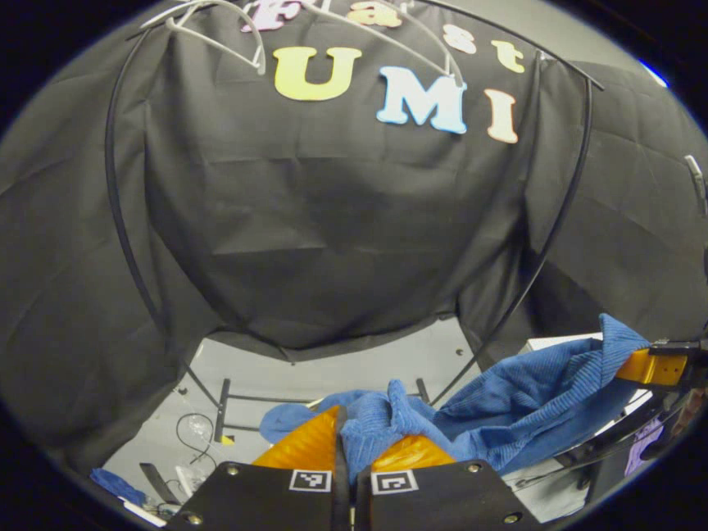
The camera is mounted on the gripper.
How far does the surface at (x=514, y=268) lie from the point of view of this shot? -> Estimated at 137.9 cm.
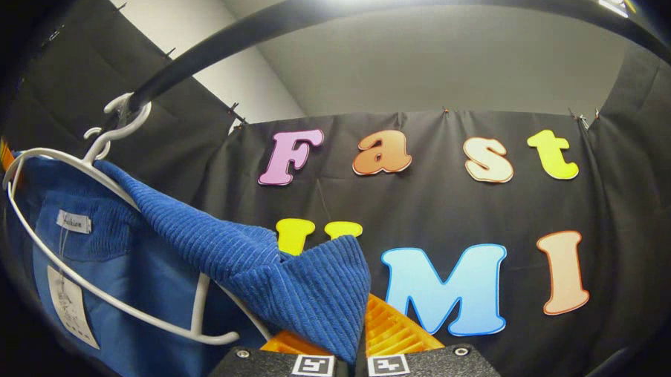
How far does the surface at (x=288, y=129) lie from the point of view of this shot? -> Estimated at 119.4 cm.
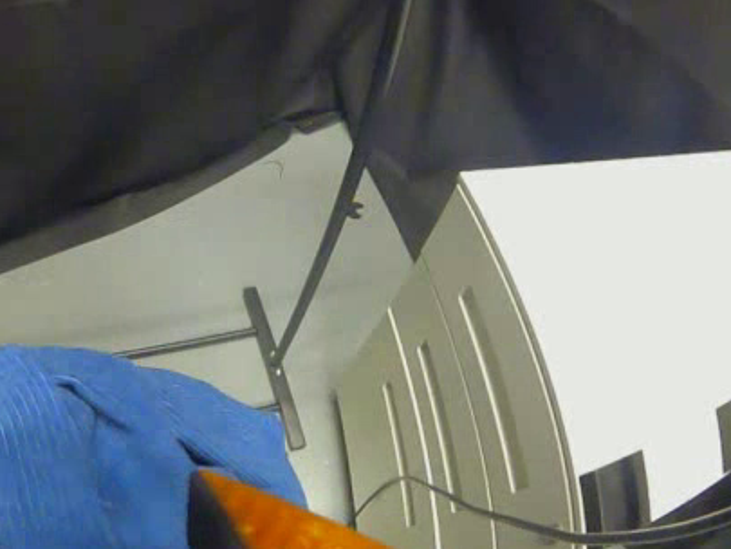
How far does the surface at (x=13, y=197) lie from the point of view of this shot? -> Estimated at 93.4 cm.
